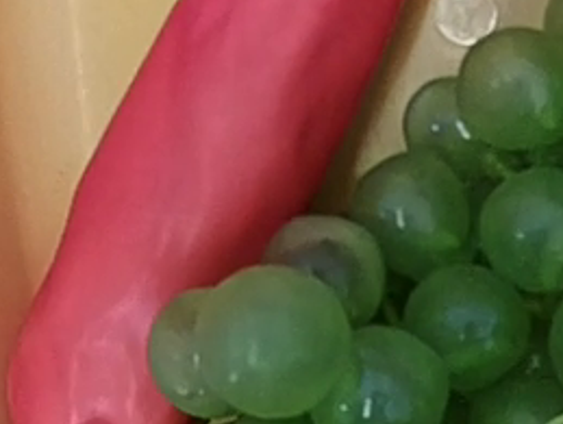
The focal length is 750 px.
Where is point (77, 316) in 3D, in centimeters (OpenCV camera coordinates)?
(-3.3, 1.7, 11.7)

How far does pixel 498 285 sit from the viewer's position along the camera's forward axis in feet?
0.331

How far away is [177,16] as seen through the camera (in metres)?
0.116

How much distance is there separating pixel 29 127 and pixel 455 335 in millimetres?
99

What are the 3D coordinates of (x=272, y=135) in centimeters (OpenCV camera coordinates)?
(-0.1, -1.1, 11.0)

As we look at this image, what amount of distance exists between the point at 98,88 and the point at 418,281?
0.083 metres

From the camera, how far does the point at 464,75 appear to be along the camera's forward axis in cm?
10.5

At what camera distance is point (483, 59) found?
4.02 inches

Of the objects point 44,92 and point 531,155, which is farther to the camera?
point 44,92

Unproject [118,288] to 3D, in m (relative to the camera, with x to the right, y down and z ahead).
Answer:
(-0.025, 0.012, 0.114)

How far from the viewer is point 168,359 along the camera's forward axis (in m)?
0.100

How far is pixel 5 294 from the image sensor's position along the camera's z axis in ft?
0.470

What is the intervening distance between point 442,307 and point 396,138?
0.041 metres

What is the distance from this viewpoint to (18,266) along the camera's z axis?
0.148m

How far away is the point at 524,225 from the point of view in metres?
0.098

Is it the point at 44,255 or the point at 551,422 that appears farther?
the point at 44,255

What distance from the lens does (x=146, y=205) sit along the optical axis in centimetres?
11.3

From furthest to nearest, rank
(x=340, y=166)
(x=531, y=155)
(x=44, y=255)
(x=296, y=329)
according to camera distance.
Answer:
(x=44, y=255) → (x=340, y=166) → (x=531, y=155) → (x=296, y=329)

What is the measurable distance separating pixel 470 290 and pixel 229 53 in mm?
49

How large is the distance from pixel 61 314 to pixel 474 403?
6.6 cm

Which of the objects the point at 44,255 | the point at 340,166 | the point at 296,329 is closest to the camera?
the point at 296,329

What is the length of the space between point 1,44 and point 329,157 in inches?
2.97

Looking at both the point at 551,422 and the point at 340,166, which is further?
the point at 340,166
